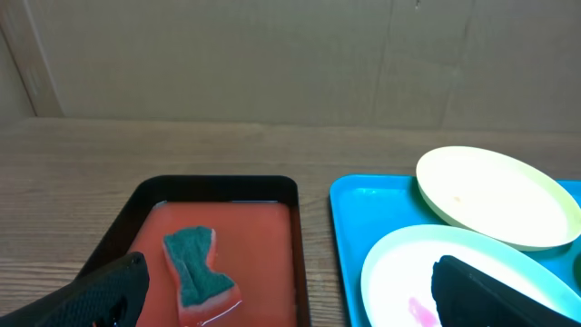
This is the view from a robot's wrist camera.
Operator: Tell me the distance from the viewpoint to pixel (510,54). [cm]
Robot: 55.3 centimeters
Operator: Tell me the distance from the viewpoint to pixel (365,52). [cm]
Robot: 55.6 centimeters
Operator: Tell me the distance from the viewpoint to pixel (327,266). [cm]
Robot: 30.0 centimeters
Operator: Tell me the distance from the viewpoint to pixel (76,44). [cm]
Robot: 55.7 centimeters
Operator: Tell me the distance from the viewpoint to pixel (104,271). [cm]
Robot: 7.7 centimeters
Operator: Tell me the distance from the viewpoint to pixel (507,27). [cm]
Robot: 53.1 centimeters
